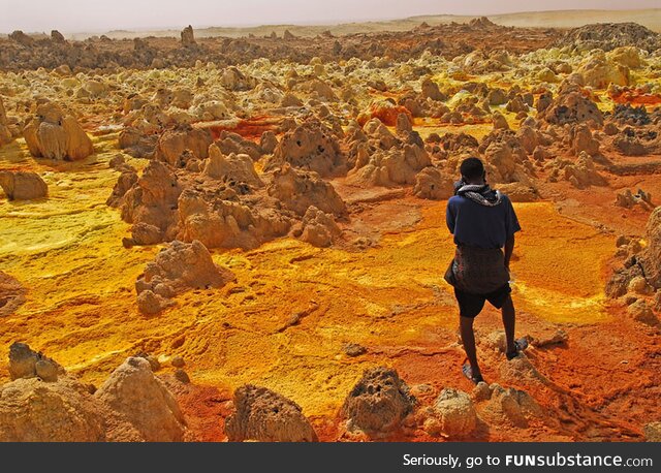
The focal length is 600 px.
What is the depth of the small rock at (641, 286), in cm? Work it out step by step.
Edges: (627, 287), (652, 287)
Actual span ≈ 22.1 cm
Span in the image = 652 − 627 = 25 px
Distance from the camera = focal length × actual span ÷ span in the image = 600 × 22.1 ÷ 25 = 530.4 cm
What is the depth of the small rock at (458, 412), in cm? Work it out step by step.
Edges: (453, 388), (453, 436)
Actual span ≈ 26.7 cm
Span in the image = 436 − 388 = 48 px
Distance from the camera = focal length × actual span ÷ span in the image = 600 × 26.7 ÷ 48 = 333.8 cm
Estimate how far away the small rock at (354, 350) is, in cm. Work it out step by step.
Edges: (343, 350), (367, 350)
Actual span ≈ 17.8 cm
Span in the image = 367 − 343 = 24 px
Distance from the camera = focal length × actual span ÷ span in the image = 600 × 17.8 ÷ 24 = 445.0 cm
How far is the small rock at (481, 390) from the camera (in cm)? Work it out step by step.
Edges: (482, 381), (482, 401)
Actual span ≈ 12.2 cm
Span in the image = 401 − 381 = 20 px
Distance from the camera = focal length × actual span ÷ span in the image = 600 × 12.2 ÷ 20 = 366.0 cm
